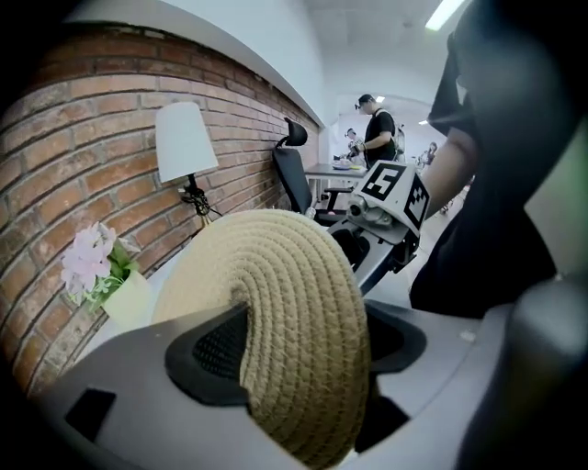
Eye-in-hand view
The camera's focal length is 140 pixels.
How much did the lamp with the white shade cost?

Can't tell from the photo

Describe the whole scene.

A gripper with black pads holds a round, woven straw-coloured item in a bright indoor room. Along the brick wall on the left are a lamp with a white shade, pink flowers in a pale pot and a dark office chair. A person in dark clothes is close by on the right next to a device with black and white square markers, and more people stand in the background.

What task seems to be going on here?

Gripping a woven straw item

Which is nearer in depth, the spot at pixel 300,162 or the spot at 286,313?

the spot at 286,313

